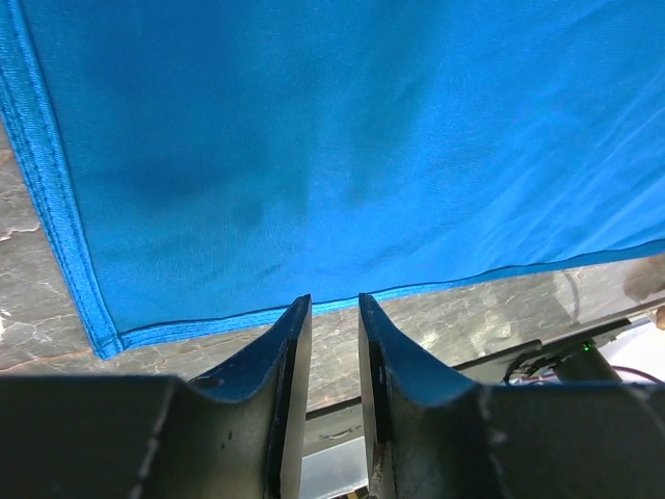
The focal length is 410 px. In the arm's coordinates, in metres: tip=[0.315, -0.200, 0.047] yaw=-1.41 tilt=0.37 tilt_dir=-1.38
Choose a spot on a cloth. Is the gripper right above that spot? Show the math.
Cloth: at (230, 160)
Going straight down, the gripper lands at: (300, 229)
Gap right in the image ≈ -0.022 m
Gap up in the image ≈ 0.042 m
Image right, in the arm's axes = (cos(yaw), sin(yaw)) = (cos(-1.41), sin(-1.41)) = (0.160, -0.987)
Image up, in the arm's axes = (-sin(yaw), cos(yaw)) = (0.987, 0.160)
Move = gap right × image right + gap up × image up = -0.022 × (0.160, -0.987) + 0.042 × (0.987, 0.160) = (0.038, 0.028) m
Target = tip + move = (0.315, -0.200) + (0.038, 0.028) = (0.353, -0.172) m
Length of the move = √(0.038² + 0.028²) = 0.047 m
Lined up (within 0.02 m)? 0.047 ≥ 0.02, so no
